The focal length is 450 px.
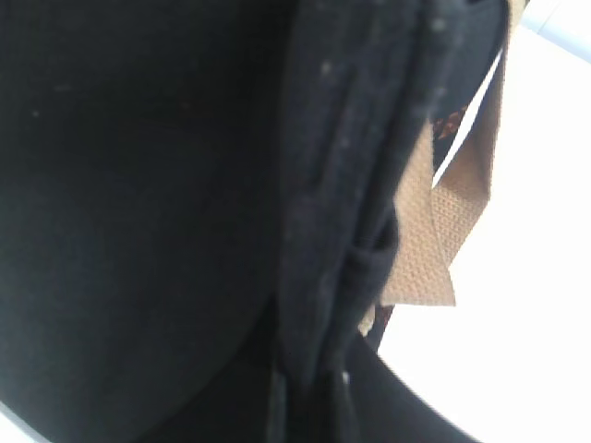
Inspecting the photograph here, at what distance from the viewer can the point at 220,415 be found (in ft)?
0.221

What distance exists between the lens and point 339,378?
79mm

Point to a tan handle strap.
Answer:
(435, 250)

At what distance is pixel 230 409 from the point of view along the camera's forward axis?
0.069 meters

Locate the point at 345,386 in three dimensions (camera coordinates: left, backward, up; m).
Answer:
(-0.008, -0.076, -0.030)

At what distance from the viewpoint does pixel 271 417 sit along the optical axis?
0.067 metres

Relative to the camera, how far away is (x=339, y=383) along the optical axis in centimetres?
7.7

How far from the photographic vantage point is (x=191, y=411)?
69mm

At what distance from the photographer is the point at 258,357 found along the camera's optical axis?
0.086m

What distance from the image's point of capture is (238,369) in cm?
8.2
